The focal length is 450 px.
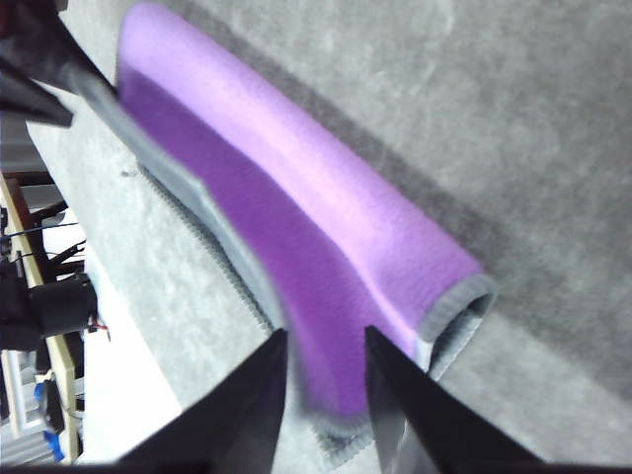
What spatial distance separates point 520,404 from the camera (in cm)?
12.9

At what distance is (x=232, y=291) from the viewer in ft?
0.849

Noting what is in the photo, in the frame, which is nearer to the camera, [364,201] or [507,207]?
[507,207]

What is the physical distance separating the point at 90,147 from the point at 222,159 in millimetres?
316

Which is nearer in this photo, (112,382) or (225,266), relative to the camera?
(225,266)

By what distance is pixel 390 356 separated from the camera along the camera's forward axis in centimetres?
10.5

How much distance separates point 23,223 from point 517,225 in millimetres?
1330

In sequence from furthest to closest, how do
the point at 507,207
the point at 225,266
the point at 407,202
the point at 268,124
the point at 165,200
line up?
the point at 165,200 > the point at 225,266 > the point at 268,124 > the point at 407,202 > the point at 507,207

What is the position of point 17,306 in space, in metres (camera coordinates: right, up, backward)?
(-0.329, -0.076, -0.479)

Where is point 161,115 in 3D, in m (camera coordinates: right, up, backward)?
(-0.086, 0.063, -0.236)

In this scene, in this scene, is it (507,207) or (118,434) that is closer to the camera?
(507,207)

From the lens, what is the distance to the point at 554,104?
0.111 meters

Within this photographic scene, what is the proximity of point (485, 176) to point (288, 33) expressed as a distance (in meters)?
0.108

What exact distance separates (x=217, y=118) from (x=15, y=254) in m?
1.208

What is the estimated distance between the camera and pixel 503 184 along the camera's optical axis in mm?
124

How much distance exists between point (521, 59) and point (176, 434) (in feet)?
0.380

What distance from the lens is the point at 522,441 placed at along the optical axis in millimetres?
131

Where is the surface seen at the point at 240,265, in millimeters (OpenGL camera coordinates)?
(-39, -14, -209)

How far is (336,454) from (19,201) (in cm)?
136.3

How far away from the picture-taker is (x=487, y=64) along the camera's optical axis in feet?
0.402

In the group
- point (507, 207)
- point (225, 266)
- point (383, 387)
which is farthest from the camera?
point (225, 266)

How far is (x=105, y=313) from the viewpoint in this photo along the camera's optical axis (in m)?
0.506

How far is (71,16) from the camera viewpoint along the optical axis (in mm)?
436
